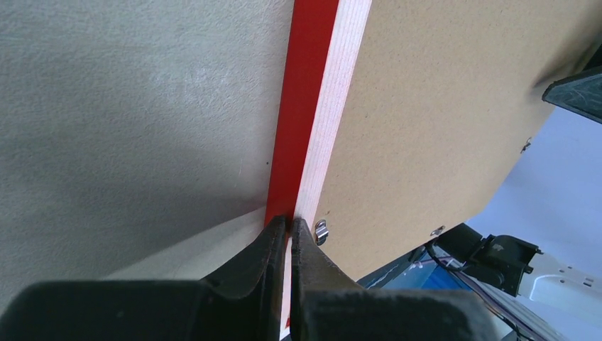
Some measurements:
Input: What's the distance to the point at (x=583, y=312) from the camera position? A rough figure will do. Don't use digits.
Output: sixteen inches
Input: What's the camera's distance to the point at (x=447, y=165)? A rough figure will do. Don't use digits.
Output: eleven inches
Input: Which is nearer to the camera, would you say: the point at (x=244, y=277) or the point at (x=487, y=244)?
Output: the point at (x=244, y=277)
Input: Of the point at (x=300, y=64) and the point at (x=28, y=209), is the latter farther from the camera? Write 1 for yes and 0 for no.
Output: 0
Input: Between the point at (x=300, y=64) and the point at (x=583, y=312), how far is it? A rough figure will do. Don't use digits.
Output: twenty-one inches
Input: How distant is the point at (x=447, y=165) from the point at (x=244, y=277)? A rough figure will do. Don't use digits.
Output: ten inches
